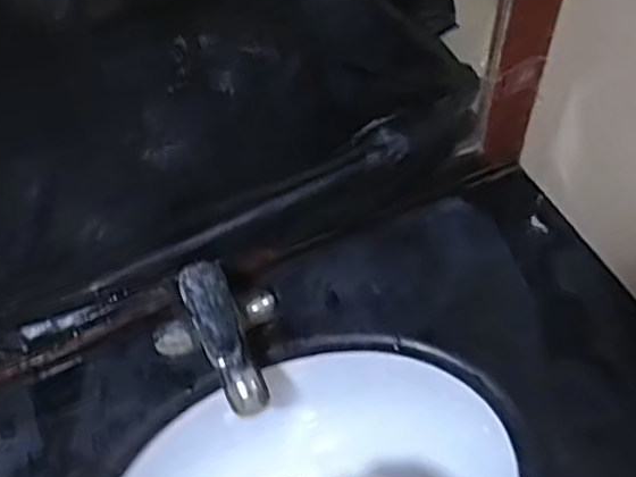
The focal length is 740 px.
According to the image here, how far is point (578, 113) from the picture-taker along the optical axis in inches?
29.24

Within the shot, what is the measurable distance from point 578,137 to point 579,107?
3.2 cm

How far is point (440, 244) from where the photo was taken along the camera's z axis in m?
0.83

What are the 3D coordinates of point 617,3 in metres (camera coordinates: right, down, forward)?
(0.262, -0.206, 0.665)

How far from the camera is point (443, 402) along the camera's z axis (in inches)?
29.33

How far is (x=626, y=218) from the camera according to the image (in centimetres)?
74.9

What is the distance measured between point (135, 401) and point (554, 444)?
0.40 m

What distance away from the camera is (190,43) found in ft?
1.75

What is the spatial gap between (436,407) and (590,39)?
381mm

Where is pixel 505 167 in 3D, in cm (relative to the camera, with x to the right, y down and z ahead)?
(21.6, -8.2, 86.7)

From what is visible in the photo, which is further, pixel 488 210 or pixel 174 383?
pixel 488 210

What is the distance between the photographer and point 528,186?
2.762ft

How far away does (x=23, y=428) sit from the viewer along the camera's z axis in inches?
27.71

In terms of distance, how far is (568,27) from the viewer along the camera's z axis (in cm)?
70.6

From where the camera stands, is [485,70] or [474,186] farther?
[474,186]

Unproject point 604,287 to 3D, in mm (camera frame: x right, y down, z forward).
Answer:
(291, 50, 768)

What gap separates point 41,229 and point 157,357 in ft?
0.61

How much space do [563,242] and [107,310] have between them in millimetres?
478

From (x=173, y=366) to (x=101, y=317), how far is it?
86 mm

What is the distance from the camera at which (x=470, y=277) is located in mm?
817
